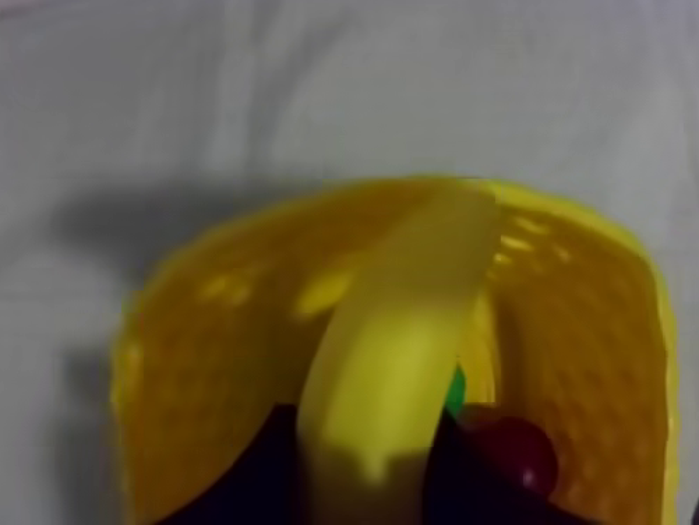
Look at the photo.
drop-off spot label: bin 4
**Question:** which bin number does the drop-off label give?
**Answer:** the label gives bin 4.

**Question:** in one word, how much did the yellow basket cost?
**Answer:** unknown

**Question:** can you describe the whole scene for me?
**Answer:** a yellow basket with textured sides sits on a pale, slightly wrinkled cloth. dark gripper fingers hold a long yellow banana-like object above it, and a shiny dark red round item and a bit of green can be seen inside. the picture is fairly dim and blurry.

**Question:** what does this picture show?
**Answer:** a gripper is holding a long yellow object that looks like a banana over a yellow basket with a dark red round thing and something green inside.

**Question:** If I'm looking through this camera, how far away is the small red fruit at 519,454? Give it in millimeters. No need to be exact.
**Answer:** 220

